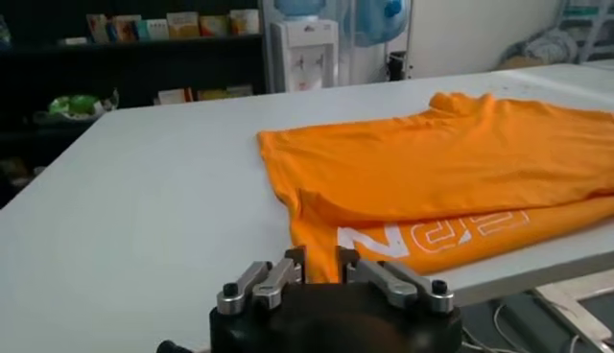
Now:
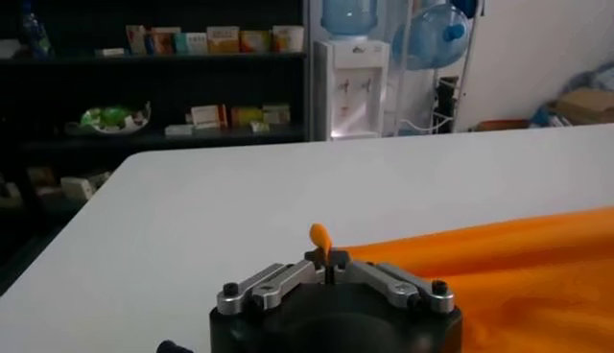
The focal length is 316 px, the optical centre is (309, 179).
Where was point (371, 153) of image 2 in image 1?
[302, 99]
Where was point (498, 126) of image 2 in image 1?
hidden
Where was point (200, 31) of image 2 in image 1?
[160, 17]
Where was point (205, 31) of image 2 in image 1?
[165, 17]
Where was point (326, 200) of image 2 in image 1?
[261, 126]
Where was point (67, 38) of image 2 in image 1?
[26, 29]
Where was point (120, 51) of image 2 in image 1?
[82, 40]
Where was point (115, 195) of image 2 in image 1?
[99, 135]
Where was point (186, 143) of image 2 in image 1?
hidden
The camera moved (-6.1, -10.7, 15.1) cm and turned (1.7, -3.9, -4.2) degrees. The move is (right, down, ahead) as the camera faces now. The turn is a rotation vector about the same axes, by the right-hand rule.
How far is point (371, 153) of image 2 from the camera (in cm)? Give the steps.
Match in image 1: (302, 99)
Lens distortion: small
With the camera's turn undone = (302, 99) rotated by (-1.7, 3.9, 4.2) degrees = (329, 109)
Shift in y = 109 − 153 = -44 px
Pixels from centre = 109 − 179 = -70 px
Depth = (focal length × move down − pixels from centre × move ahead) ÷ shift = (316 × (-10.7) − (-70) × 15.1) ÷ (-44) = (-3381.2 − (-1057)) ÷ (-44) = -2324.2 ÷ (-44) = 52.8 cm
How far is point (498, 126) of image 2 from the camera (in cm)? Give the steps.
Match in image 1: hidden, so can't triangulate
Depth by eye ≈ 210.1 cm
